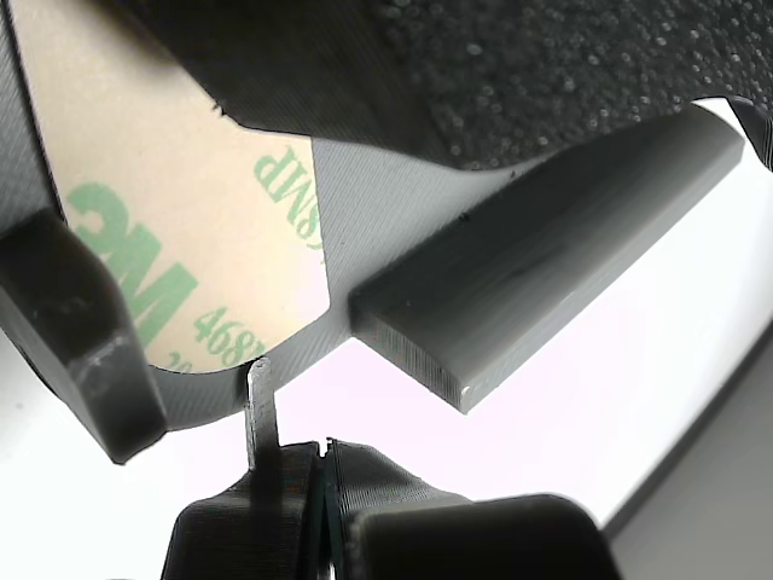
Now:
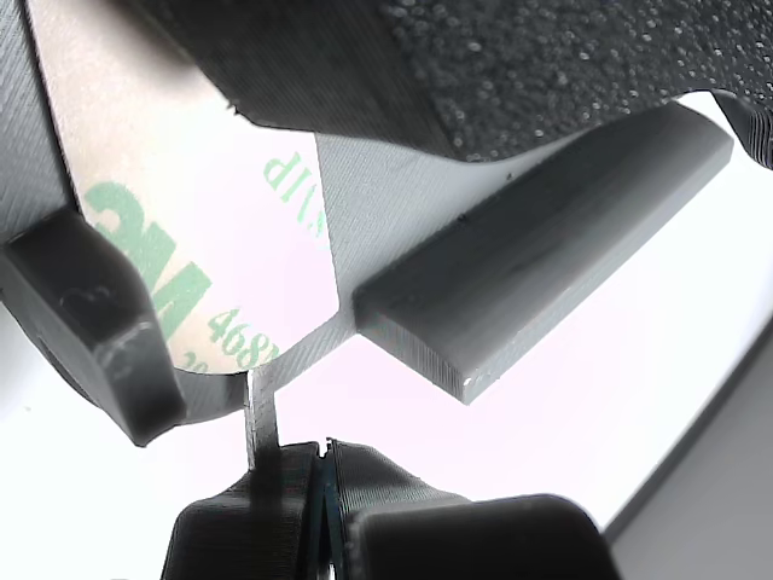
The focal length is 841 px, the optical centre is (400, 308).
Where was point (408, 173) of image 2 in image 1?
[407, 172]
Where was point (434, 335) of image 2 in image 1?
[431, 341]
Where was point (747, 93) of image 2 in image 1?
[764, 100]
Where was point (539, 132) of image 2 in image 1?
[543, 139]
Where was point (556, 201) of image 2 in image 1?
[560, 201]
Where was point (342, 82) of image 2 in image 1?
[332, 85]
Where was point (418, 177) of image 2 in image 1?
[418, 176]
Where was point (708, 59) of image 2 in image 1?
[725, 65]
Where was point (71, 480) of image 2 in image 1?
[62, 476]
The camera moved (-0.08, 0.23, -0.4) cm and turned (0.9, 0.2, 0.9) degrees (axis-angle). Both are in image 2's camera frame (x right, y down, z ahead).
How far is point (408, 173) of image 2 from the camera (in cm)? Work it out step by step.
Same point in image 1: (407, 172)
Lens distortion: small
Without the rotation = (407, 172) rotated by (-0.9, -0.2, -0.9) degrees = (402, 185)
Disparity in y = 185 - 173 = 12 px
Pixels from centre = 185 - 308 = -123 px
Depth = (focal length * move down - pixels from centre * move ahead) / disparity = (841 * 0.23 - (-123) * (-0.4)) / 12 = (193.43 - 49.2) / 12 = 144.23 / 12 = 12.0 cm
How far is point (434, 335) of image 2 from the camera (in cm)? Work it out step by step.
Same point in image 1: (431, 341)
Lens distortion: small
Without the rotation = (431, 341) rotated by (-0.9, -0.2, -0.9) degrees = (429, 354)
Disparity in y = 354 - 335 = 19 px
Pixels from centre = 354 - 308 = 46 px
Depth = (focal length * move down - pixels from centre * move ahead) / disparity = (841 * 0.23 - 46 * (-0.4)) / 19 = (193.43 - (-18.4)) / 19 = 211.83 / 19 = 11.1 cm
